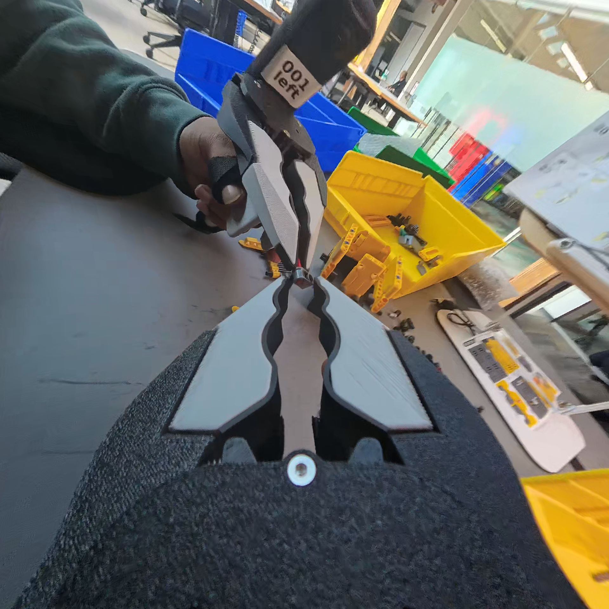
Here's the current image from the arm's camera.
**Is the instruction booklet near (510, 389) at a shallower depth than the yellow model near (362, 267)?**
No

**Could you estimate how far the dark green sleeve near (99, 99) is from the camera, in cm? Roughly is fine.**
Approximately 22 centimetres

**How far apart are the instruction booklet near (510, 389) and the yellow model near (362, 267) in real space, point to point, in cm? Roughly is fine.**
Approximately 29 centimetres

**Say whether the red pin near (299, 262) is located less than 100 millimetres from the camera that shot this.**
No

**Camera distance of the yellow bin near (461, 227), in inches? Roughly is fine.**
Approximately 20 inches

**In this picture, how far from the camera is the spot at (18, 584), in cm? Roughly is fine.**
Approximately 10 centimetres

